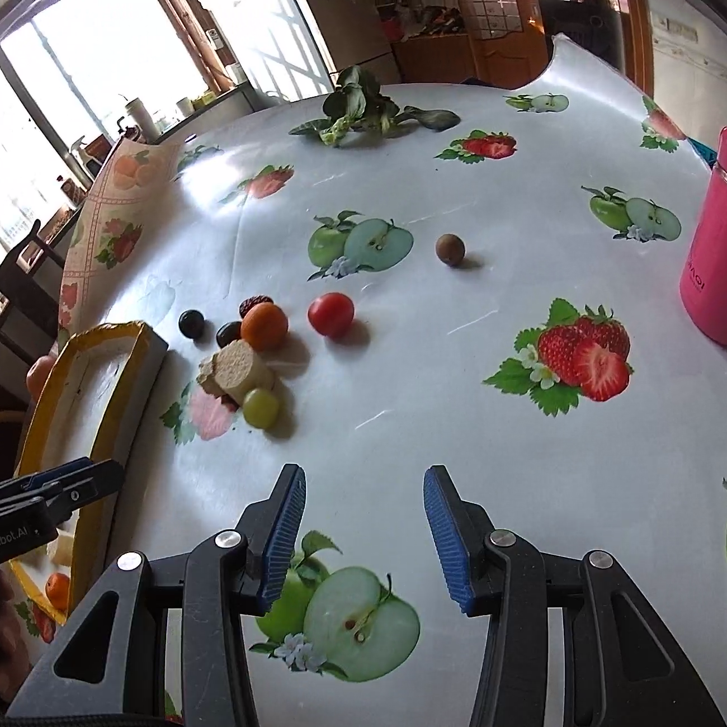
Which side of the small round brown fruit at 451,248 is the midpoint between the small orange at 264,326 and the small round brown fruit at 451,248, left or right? left
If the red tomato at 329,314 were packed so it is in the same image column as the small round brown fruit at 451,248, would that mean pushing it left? no
